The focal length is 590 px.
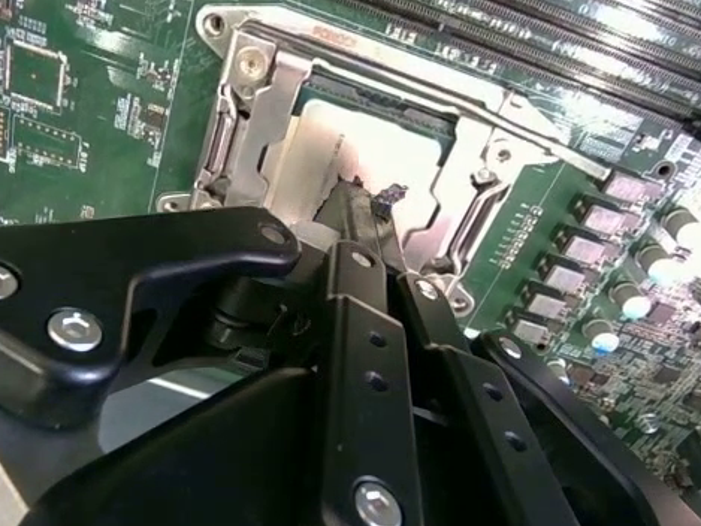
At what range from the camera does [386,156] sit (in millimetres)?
159

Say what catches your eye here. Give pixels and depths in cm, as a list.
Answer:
- cpu cover (283,88): 15.0 cm

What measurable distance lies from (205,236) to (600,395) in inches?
6.32

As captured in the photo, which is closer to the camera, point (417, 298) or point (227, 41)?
point (417, 298)

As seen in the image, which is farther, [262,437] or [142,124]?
[142,124]

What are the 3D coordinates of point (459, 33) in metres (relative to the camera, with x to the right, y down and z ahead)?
(0.027, -0.056, 0.146)

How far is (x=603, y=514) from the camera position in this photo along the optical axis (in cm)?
9.7

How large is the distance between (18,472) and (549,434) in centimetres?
8.4

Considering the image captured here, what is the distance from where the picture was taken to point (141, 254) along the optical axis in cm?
9.1

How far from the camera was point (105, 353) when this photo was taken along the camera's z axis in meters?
0.071

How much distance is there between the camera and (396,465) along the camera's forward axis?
7.1cm

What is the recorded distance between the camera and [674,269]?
17.2 centimetres

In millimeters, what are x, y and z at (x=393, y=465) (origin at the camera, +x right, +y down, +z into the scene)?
(5, 24, 71)

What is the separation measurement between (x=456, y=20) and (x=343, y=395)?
0.341 feet

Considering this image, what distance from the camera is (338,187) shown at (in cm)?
16.1

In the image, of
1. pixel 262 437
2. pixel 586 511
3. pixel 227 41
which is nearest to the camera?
pixel 262 437

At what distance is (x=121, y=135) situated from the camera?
0.165m
